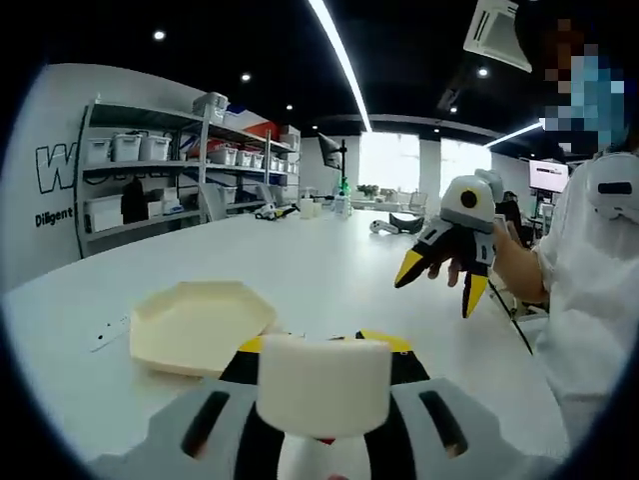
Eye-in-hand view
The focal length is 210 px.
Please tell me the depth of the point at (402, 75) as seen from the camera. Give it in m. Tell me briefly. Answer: 2.5 metres, roughly.
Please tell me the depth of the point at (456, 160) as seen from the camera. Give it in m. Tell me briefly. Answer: 4.6 metres, roughly.
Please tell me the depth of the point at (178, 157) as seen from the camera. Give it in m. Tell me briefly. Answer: 2.0 metres, roughly.
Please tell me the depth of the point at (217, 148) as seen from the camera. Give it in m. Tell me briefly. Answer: 2.4 metres, roughly.
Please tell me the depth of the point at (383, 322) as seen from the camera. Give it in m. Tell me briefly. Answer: 0.3 metres, roughly.
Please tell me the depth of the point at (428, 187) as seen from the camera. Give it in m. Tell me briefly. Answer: 4.9 metres, roughly.
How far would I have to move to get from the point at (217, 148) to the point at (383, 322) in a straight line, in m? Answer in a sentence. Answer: The distance is about 3.0 metres.
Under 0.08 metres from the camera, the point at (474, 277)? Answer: no
